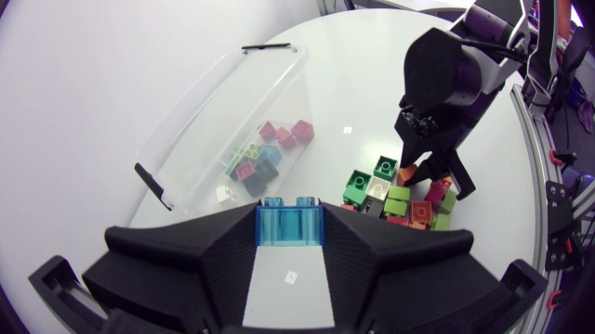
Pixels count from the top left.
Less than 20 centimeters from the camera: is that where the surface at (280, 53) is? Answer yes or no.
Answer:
No
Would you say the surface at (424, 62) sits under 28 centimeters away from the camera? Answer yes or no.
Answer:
Yes
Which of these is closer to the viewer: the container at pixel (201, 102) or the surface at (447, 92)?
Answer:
The surface at (447, 92)
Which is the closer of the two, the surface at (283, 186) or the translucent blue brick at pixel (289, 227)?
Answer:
The translucent blue brick at pixel (289, 227)
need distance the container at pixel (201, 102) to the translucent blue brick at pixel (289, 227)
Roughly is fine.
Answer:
33 centimeters
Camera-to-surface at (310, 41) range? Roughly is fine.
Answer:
67 centimeters
